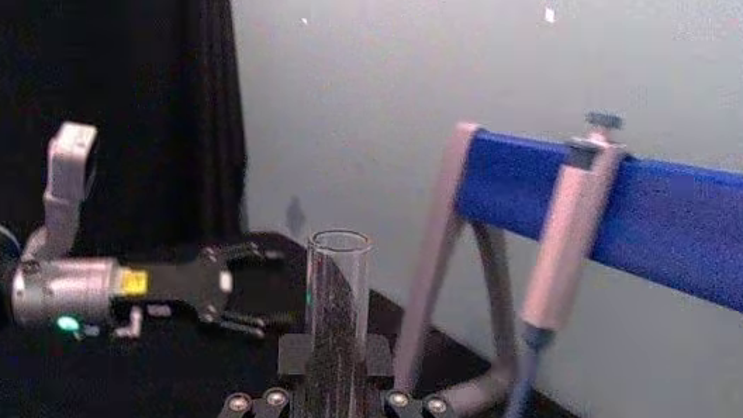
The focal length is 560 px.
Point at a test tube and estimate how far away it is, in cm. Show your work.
Location: (337, 252)
Endpoints: (313, 346), (365, 348)
Size in the image = √((365 − 313)² + (348 − 346)²) = 52 px
Real size ≈ 1.3 cm
Distance = focal length × real size ÷ size in the image = 560 × 1.3 ÷ 52 = 14.0 cm
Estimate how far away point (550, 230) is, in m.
0.338
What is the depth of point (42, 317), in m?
0.444
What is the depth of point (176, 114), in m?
1.077
